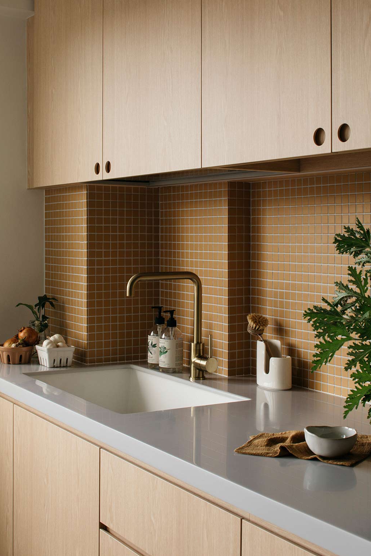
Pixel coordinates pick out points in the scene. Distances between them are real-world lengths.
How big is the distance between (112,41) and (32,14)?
721 mm

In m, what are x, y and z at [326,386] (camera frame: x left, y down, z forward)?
(-0.43, 0.33, 2.02)

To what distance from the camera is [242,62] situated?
1.66 meters

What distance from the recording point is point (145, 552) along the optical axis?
154cm

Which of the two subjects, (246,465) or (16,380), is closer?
(246,465)

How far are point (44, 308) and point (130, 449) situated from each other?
1.43 metres

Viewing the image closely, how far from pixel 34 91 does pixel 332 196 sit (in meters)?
1.39

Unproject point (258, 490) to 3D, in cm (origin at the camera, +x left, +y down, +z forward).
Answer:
(-13, 38, 121)

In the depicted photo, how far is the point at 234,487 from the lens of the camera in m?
1.25

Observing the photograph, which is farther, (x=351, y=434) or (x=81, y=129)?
(x=81, y=129)

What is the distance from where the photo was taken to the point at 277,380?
206cm

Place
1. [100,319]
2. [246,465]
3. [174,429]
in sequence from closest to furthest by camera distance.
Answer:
[246,465], [174,429], [100,319]

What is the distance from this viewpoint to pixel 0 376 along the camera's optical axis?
7.59 ft

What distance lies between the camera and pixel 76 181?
7.92 ft

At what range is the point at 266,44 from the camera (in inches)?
62.3

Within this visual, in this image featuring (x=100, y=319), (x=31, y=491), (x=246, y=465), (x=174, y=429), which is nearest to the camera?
(x=246, y=465)

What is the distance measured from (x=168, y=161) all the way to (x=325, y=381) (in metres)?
0.81

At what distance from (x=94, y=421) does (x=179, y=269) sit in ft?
3.23

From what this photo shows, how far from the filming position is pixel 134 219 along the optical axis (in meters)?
2.65

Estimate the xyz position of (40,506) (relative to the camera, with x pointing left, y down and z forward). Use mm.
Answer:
(445, 701, 2051)

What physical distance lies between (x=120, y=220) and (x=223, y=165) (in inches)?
37.6

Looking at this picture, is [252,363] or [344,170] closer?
[344,170]

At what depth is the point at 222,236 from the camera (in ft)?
7.56
